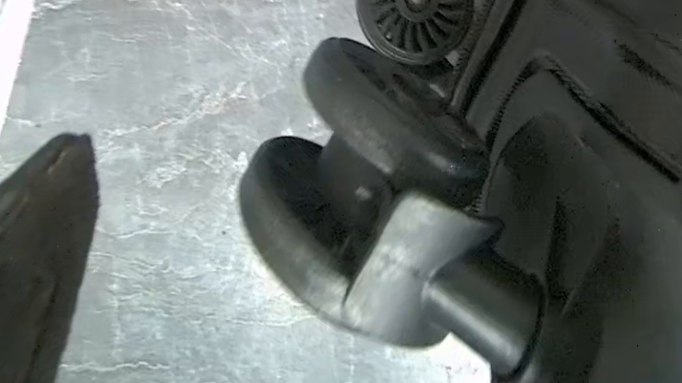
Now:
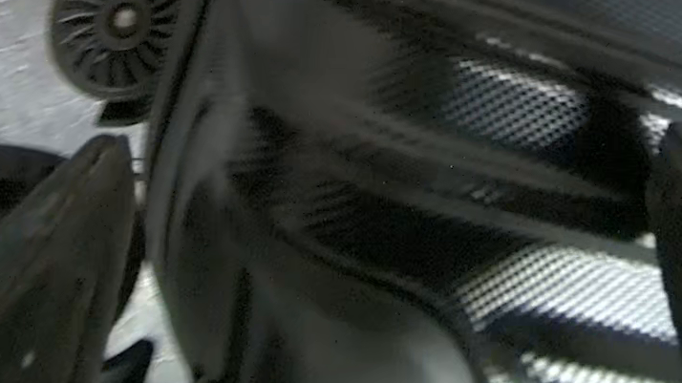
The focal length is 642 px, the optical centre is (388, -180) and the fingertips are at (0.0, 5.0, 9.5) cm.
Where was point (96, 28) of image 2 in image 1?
out of view
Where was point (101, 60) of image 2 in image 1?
[396, 25]
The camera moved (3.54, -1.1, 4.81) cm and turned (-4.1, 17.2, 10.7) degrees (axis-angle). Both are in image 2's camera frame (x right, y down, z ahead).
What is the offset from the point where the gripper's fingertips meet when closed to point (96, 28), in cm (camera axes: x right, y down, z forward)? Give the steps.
In image 1: out of view, so can't triangulate
Estimated depth ~ 26.5 cm
Right of the camera ~ -12.1 cm
Down from the camera ~ 8.1 cm
Offset = (right, down, depth) - fingertips = (-12.1, 8.1, 26.5) - (0.0, 5.0, 9.5) = (-12.1, 3.1, 17.0) cm
Is that point where the fingertips would close? no
